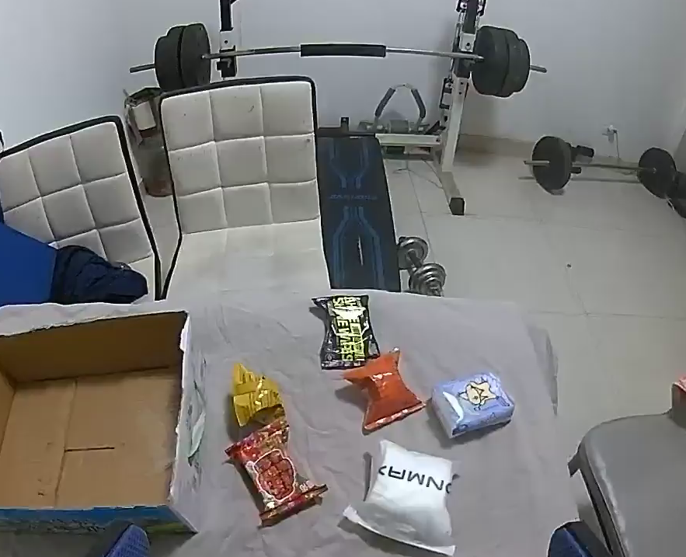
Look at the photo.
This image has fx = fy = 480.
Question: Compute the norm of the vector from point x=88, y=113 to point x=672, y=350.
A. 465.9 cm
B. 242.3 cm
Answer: B

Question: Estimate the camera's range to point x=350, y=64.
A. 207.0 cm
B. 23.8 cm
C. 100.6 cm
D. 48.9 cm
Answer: A

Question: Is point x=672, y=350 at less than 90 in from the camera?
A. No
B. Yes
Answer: B

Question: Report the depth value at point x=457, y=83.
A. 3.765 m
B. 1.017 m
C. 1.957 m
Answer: C

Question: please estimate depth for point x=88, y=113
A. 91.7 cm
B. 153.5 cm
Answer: B

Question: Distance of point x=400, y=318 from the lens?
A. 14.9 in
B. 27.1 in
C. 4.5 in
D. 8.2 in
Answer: B

